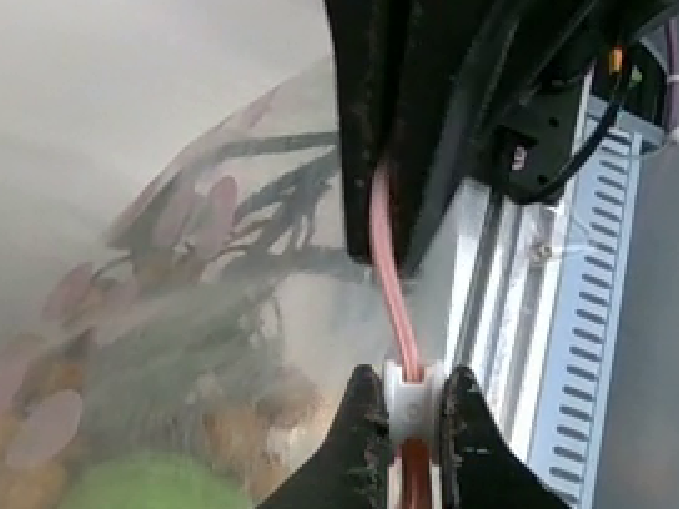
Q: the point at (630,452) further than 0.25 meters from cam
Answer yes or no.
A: yes
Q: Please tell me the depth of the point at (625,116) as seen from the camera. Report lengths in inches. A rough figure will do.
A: Roughly 23 inches from the viewpoint.
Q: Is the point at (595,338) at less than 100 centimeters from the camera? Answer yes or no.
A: yes
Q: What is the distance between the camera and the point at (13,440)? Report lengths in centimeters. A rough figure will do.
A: About 40 centimeters.
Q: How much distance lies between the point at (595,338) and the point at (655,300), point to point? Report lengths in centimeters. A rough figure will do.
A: About 5 centimeters, straight-line.
